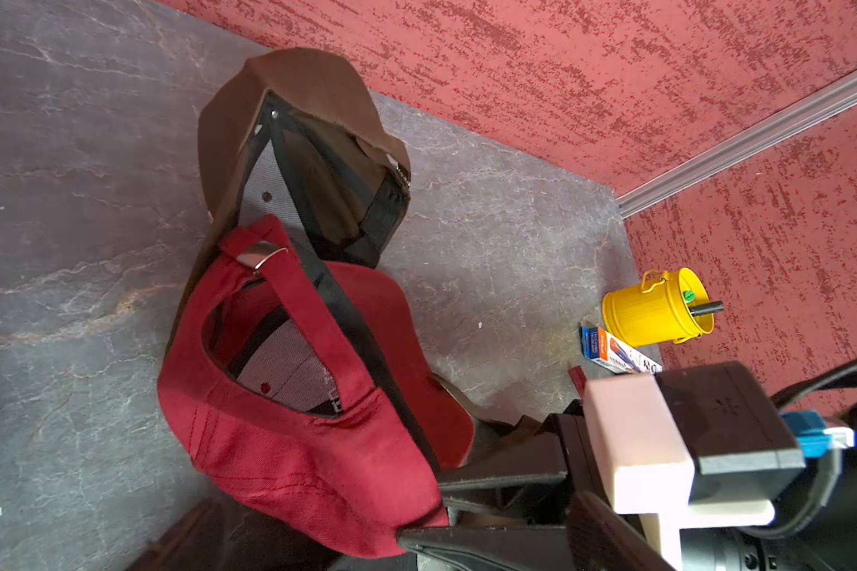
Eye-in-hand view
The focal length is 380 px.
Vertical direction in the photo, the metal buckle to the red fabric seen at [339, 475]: down.
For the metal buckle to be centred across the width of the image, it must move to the right.
